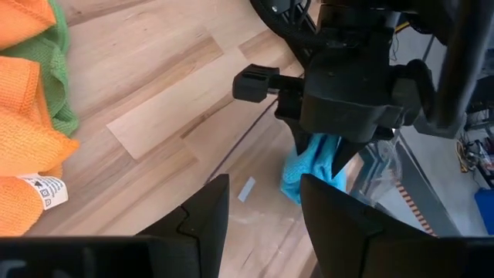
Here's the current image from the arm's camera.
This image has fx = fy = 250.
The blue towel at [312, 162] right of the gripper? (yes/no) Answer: yes
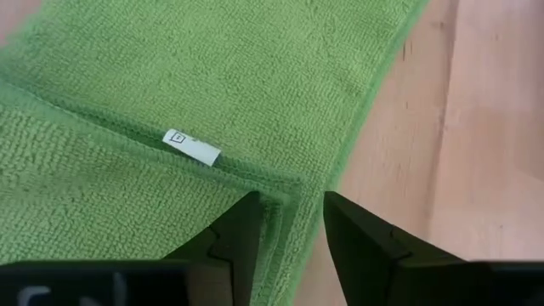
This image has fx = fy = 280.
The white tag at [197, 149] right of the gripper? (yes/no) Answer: no
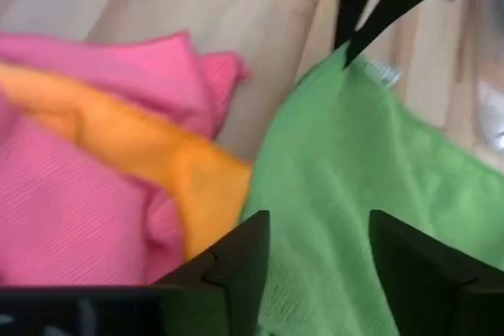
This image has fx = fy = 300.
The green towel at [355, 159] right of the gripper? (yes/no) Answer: yes
